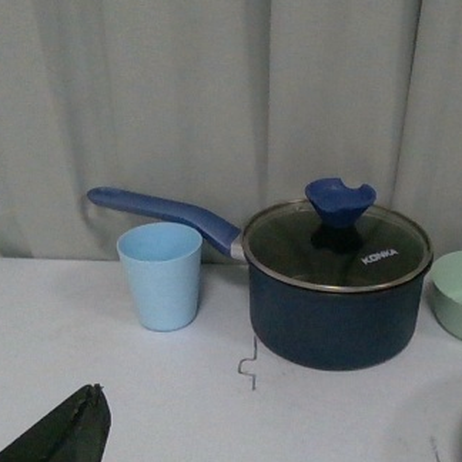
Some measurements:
[request] How broad is the blue cup at x=151, y=244 (mm)?
[reply] 64 mm.
[request] How long is the blue cup at x=151, y=244 from one end to the other (mm)?
[reply] 104 mm.
[request] What's the distance from my viewpoint to the blue cup at x=151, y=244 (mm)?
[reply] 558 mm.
